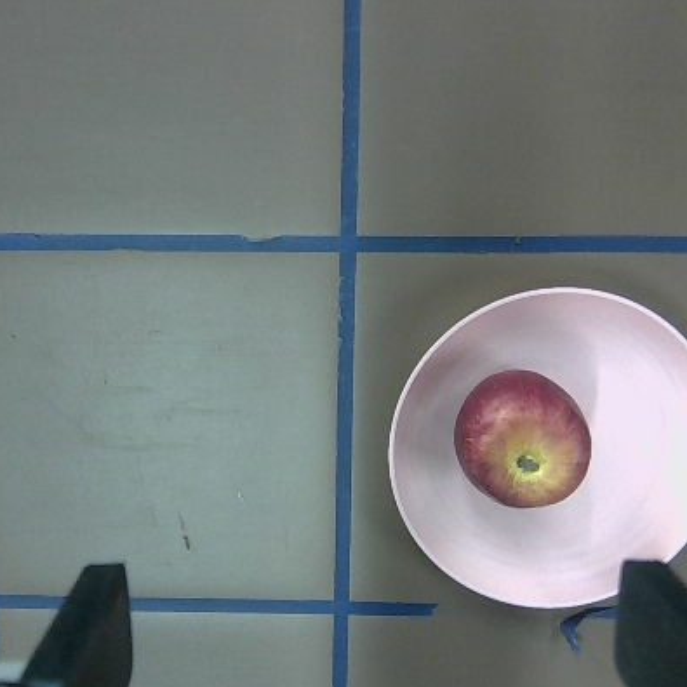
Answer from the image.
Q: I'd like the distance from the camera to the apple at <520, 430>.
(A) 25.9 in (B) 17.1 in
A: (B)
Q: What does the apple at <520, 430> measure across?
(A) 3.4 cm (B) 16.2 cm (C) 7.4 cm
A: (C)
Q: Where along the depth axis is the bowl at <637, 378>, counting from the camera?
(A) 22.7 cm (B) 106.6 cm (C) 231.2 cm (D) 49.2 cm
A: (D)
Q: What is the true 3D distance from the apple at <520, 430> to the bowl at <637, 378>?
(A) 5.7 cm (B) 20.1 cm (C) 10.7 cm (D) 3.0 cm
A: (C)
